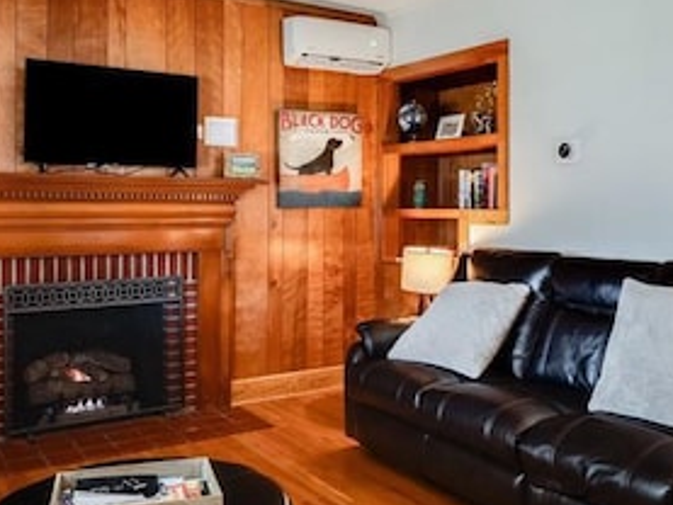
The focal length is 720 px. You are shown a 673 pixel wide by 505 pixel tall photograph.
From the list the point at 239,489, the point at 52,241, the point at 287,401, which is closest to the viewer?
the point at 239,489

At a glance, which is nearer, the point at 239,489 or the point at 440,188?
the point at 239,489

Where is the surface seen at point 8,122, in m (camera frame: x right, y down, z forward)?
(-1.75, -0.70, 3.83)

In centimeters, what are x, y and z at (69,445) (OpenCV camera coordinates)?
(-137, 98, 381)

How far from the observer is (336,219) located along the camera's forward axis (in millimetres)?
4968

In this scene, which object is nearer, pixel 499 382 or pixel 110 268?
pixel 499 382

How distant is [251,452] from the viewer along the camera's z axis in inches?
148

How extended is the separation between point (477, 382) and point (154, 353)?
1997 mm

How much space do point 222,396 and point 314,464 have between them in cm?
110

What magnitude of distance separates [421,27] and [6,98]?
2605 millimetres

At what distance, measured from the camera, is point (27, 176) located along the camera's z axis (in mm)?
3748

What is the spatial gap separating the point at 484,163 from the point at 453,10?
1024 millimetres

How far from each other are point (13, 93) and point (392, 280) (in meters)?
2.71

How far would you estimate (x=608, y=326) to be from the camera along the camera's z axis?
124 inches

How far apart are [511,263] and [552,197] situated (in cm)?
47

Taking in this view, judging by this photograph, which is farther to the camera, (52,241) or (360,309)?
(360,309)

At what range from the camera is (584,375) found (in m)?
3.13

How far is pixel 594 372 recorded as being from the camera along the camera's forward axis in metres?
3.09

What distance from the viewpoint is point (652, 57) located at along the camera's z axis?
3.34m

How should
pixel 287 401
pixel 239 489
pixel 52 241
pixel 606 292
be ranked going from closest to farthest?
pixel 239 489 < pixel 606 292 < pixel 52 241 < pixel 287 401

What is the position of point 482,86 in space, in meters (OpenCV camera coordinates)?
(0.97, -1.11, 4.63)

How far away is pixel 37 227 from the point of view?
3.84 meters

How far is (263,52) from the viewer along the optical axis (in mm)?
4579
